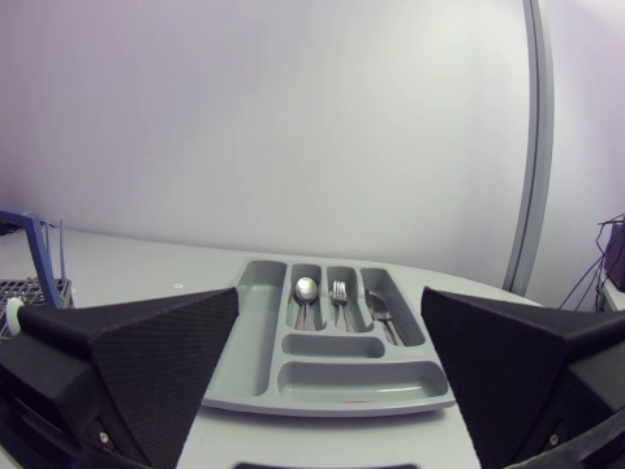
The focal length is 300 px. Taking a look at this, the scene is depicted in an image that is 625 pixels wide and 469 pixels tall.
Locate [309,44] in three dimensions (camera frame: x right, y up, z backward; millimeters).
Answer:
(-17, 507, -679)

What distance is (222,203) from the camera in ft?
2.576

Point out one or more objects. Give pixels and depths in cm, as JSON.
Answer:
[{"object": "organizer", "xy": [352, 382], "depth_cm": 31.5}]

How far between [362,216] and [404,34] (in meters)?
0.548

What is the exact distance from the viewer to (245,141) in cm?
74.6

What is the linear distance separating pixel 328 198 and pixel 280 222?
0.145 meters

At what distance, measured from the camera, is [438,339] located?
9.4 centimetres

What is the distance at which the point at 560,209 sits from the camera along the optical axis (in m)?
0.800

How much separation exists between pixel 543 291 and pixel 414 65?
0.944 meters

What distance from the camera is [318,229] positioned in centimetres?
81.2

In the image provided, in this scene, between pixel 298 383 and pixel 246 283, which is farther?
pixel 246 283

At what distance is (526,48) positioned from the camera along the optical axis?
670mm

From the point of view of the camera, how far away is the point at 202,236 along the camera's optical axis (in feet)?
2.643

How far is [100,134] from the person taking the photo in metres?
0.715

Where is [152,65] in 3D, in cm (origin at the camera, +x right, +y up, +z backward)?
(-47.9, 48.2, -67.2)

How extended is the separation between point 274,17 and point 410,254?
0.792 meters

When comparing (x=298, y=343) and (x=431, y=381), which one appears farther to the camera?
(x=298, y=343)

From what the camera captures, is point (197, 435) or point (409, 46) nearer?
point (197, 435)
